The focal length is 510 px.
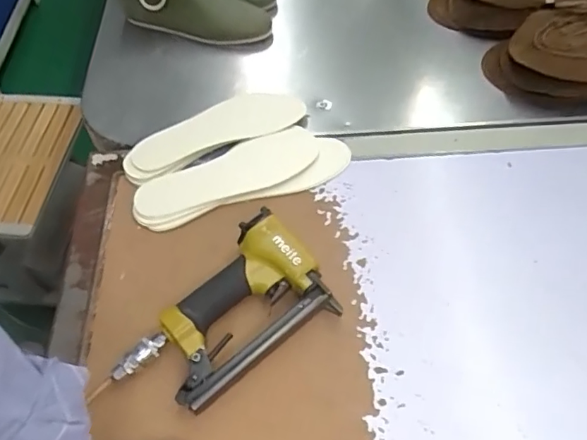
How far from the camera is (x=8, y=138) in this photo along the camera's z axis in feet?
3.686

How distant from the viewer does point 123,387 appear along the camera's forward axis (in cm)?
48.6

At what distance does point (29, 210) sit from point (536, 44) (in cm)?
94.9

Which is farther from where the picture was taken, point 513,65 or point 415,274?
point 513,65

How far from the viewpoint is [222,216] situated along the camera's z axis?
1.955ft

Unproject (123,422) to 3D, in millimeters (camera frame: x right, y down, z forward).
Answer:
(-157, 187, 471)

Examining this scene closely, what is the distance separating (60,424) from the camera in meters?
0.332

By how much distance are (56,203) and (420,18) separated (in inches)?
38.06

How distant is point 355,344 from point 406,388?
66 mm

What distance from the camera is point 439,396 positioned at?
49.6 cm

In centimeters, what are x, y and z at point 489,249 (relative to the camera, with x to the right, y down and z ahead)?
(22.5, 3.3, 58.3)

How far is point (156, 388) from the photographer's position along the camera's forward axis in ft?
1.602

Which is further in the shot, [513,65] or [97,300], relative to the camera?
[513,65]

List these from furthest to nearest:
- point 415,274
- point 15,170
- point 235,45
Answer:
point 15,170, point 235,45, point 415,274

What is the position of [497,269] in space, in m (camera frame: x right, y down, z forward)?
(0.229, 0.056, 0.572)

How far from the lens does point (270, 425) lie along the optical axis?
0.482m

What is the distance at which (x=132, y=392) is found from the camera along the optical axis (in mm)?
485

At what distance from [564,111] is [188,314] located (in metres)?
0.550

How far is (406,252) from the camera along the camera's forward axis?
0.582m

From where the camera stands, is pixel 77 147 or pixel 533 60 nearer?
pixel 533 60

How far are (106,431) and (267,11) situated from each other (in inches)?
24.20

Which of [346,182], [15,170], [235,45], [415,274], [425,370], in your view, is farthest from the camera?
[15,170]

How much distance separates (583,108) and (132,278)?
0.613m
